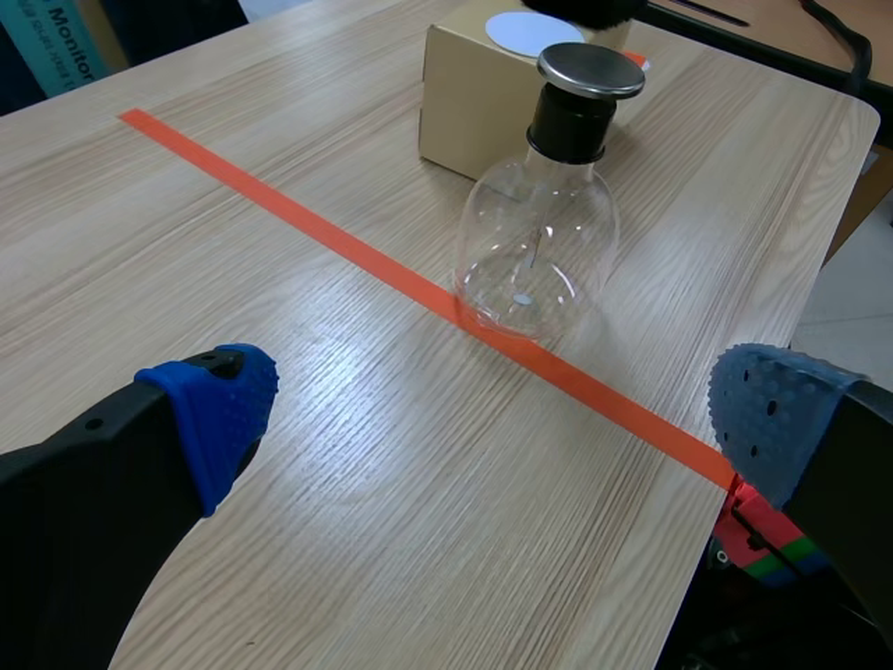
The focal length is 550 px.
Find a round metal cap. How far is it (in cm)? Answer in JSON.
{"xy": [588, 70], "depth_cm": 24.0}
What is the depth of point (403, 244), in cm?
38.2
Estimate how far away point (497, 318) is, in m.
0.332
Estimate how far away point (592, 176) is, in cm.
28.2
